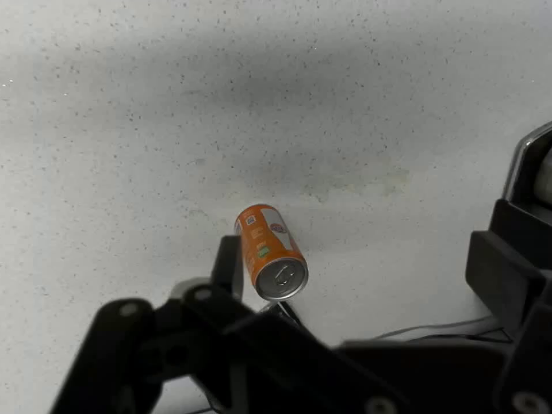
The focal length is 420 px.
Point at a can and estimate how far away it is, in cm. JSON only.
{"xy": [270, 252], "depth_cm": 39.8}
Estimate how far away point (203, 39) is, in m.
0.377
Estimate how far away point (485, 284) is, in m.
0.148
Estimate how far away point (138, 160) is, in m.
0.414
